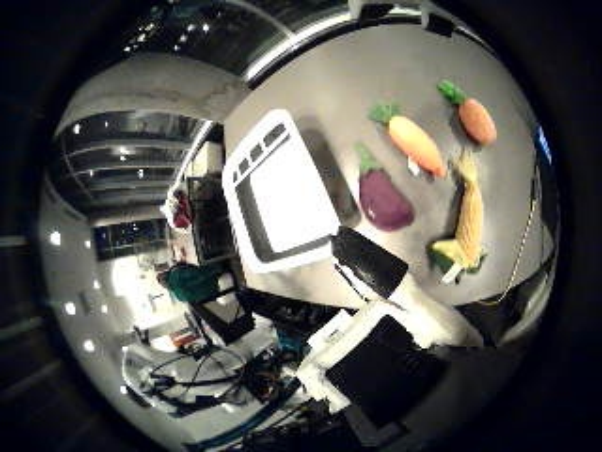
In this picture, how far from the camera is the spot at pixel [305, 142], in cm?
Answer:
About 39.4 centimeters.
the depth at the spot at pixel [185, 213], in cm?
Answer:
About 121.9 centimeters.
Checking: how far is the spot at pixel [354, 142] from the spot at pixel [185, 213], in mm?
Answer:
About 1594 millimeters.
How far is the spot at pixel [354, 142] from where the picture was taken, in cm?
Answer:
About 31.6 centimeters.
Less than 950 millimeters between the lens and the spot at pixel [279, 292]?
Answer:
Yes.
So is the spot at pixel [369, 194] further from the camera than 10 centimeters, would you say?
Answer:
Yes.
